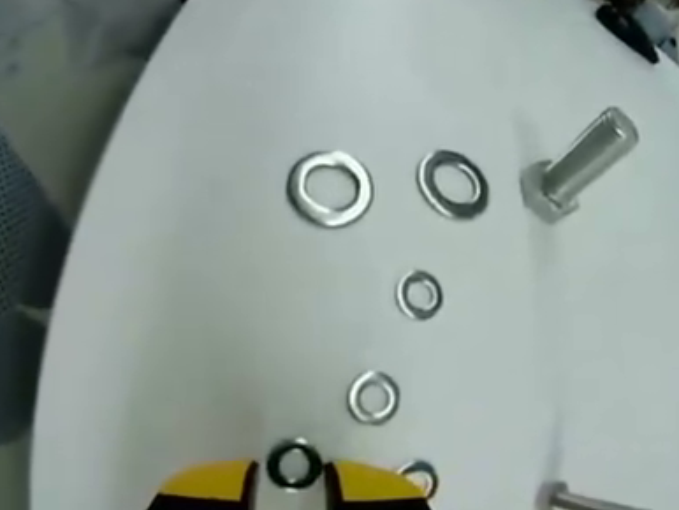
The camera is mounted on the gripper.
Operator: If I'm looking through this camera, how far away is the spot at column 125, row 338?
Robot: Close to 12.0 cm.
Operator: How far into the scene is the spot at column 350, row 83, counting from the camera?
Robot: Its depth is about 17.9 cm.
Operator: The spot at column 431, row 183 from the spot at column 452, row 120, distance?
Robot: They're about 4.6 cm apart.
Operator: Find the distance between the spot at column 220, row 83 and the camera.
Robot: Estimated at 17.0 cm.
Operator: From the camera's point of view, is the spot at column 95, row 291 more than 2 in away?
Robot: yes
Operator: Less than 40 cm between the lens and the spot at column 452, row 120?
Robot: yes
